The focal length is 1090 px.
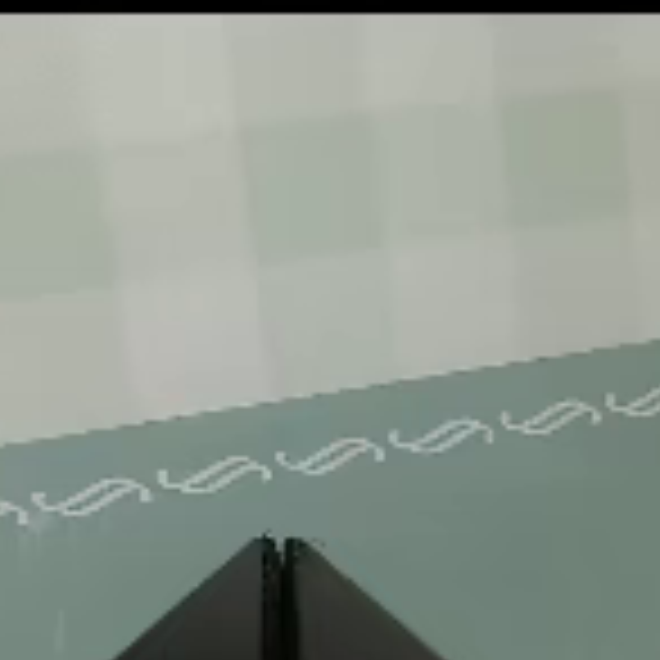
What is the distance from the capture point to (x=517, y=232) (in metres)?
0.33

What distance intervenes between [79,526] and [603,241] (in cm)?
17.6

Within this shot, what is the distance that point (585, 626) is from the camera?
1.100 ft

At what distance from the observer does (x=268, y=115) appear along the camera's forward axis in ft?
1.01

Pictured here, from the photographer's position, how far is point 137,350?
302mm

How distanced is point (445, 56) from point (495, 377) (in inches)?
3.72

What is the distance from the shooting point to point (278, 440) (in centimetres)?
31.2

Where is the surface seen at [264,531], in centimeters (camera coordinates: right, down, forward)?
(-1.9, 5.8, 31.1)

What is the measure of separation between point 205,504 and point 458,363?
8.5 cm

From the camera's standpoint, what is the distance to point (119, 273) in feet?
0.98

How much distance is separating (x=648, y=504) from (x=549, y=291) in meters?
0.07

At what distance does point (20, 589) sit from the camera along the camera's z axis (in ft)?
0.97

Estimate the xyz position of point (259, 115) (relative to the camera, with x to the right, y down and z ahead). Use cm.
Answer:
(-2.0, -6.0, 30.8)

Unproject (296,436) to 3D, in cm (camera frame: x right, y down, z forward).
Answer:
(-1.0, 3.1, 31.3)

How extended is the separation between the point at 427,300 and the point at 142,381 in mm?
86

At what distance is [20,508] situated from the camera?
0.968 feet

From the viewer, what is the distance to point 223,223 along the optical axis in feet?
1.01

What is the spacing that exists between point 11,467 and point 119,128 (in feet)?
0.32
